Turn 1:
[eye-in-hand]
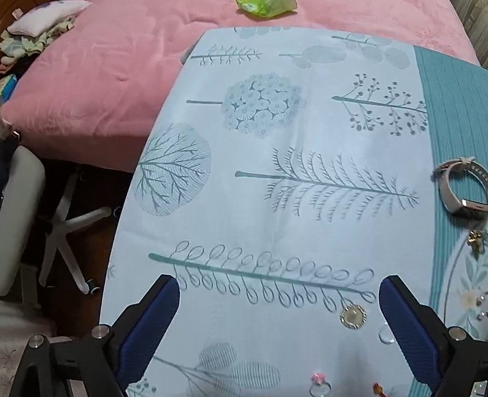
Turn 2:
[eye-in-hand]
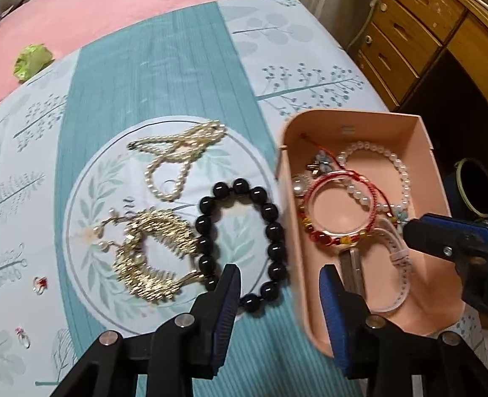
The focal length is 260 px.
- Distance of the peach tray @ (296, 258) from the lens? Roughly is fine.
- The peach tray @ (296, 258) has a depth from the camera of 150 mm.
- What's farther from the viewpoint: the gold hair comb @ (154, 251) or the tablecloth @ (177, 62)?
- Comparing the tablecloth @ (177, 62) and the gold hair comb @ (154, 251), the more distant object is the tablecloth.
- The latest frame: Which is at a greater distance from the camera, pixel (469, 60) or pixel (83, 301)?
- Between pixel (469, 60) and pixel (83, 301), the more distant from the lens is pixel (469, 60).
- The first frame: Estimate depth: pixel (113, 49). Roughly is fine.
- Looking through the camera, pixel (113, 49) is about 606 mm away.
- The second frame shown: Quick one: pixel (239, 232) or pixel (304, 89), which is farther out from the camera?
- Between pixel (304, 89) and pixel (239, 232), the one lying at greater depth is pixel (304, 89).
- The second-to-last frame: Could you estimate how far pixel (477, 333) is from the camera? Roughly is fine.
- The image puts pixel (477, 333) at a depth of 132 mm.
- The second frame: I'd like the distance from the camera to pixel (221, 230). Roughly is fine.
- The z-distance from the camera to pixel (221, 230) is 201 mm.
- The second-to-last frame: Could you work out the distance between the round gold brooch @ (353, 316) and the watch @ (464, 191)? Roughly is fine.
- The straight-line distance between the round gold brooch @ (353, 316) and the watch @ (464, 191) is 160 mm.
